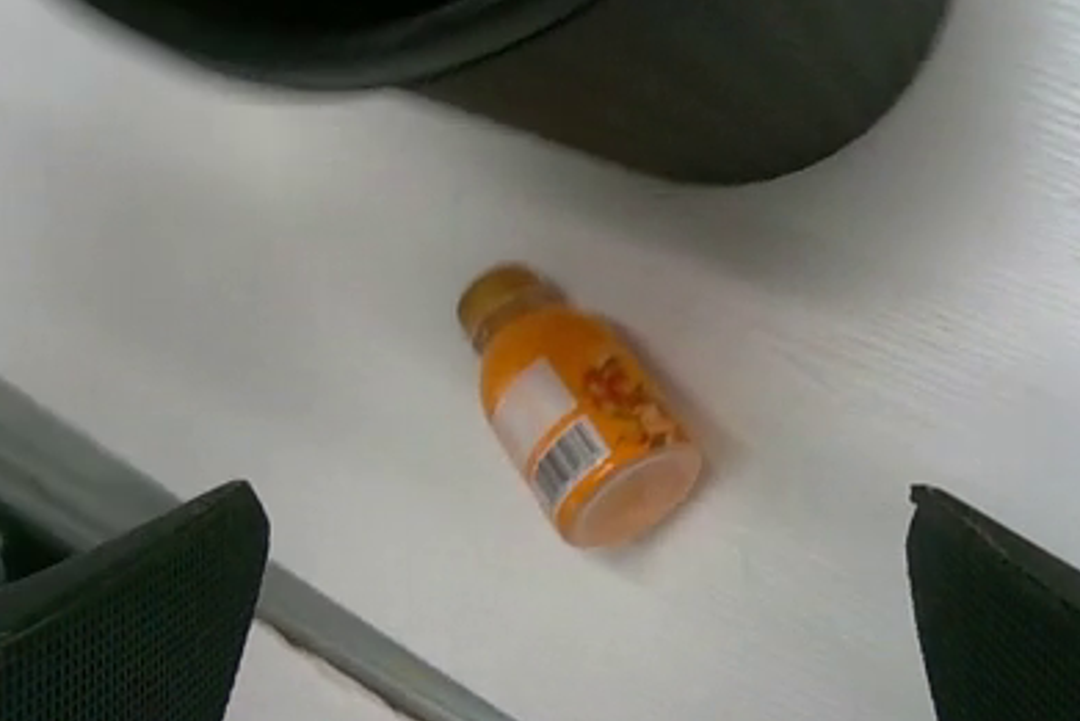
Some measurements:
**Question:** The bin at (741, 17) doesn't move. Which direction in the frame, up or down, does the short orange bottle at (586, 426) have to travel to reach it?
Options: down | up
**Answer:** up

**Question:** Which horizontal direction must the bin at (741, 17) itself travel to be centred in the picture?
Options: right | left
**Answer:** left

**Question:** To get to the bin at (741, 17), which way along the depth axis does the short orange bottle at (586, 426) move, closer to the camera or farther from it?
Options: farther | closer
**Answer:** closer

**Question:** Considering the gripper fingers open to 100 mm, is the short orange bottle at (586, 426) too wide to fit between them?
Options: No | Yes
**Answer:** No

